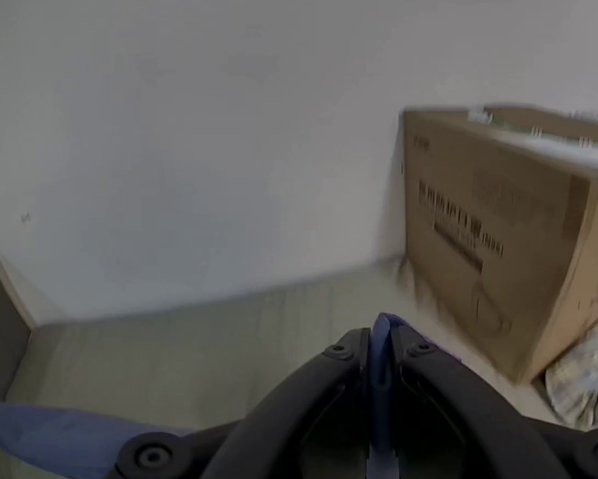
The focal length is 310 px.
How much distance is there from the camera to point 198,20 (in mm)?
616

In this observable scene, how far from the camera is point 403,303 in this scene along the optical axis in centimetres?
82.2

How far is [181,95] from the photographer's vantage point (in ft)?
2.314

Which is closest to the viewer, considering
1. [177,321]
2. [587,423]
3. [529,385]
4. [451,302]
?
[587,423]

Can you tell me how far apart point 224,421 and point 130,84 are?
31.60 inches

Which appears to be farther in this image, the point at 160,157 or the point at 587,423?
the point at 160,157

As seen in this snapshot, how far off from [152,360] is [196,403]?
212 mm

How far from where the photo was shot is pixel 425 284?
866mm

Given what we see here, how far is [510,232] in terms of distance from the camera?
45.4 cm

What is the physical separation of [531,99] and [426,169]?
56.2 centimetres

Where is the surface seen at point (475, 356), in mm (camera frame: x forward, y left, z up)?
(610, -385, -285)

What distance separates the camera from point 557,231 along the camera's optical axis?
34.1 centimetres

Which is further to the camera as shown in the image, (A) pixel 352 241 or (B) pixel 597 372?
(A) pixel 352 241

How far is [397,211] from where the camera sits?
0.944 metres

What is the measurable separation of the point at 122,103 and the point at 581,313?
1137 mm

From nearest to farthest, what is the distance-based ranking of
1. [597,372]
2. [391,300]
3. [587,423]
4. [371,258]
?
[587,423]
[597,372]
[391,300]
[371,258]

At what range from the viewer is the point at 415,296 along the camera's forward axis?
832 millimetres

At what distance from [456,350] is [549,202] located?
17.17 inches

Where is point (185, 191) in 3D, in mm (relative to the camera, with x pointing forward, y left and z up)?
(829, 318, 121)

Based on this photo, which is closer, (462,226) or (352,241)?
(462,226)

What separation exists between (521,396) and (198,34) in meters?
1.096

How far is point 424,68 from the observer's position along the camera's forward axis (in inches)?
28.40

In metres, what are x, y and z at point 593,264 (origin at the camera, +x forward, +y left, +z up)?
(0.336, -0.453, -0.060)
